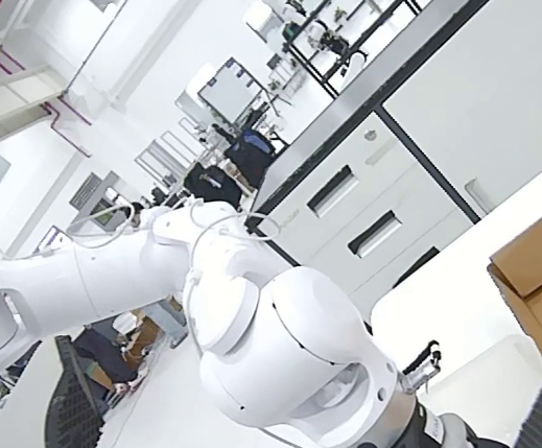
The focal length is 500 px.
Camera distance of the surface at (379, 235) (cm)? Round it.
106 cm

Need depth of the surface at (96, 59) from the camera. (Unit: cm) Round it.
654 cm

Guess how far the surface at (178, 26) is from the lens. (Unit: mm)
6353 mm

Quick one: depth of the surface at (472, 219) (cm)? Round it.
102 cm

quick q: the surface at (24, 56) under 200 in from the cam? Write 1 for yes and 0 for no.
0

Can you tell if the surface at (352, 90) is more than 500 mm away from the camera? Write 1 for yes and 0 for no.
1

